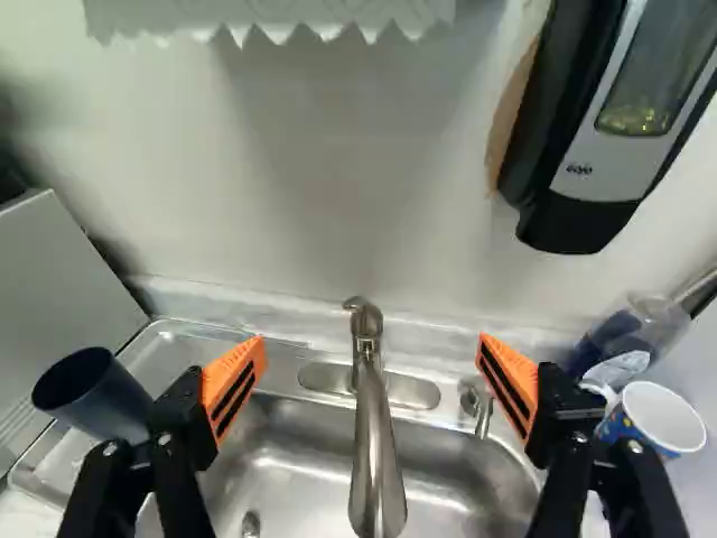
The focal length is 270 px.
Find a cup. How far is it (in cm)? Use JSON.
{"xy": [94, 396], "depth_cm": 31.1}
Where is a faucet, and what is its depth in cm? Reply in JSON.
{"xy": [376, 448], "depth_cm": 23.8}
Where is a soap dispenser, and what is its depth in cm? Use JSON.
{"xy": [605, 135], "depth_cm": 20.6}
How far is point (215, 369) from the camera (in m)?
0.14
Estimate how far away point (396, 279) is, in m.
0.47
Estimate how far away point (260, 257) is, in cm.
48.7
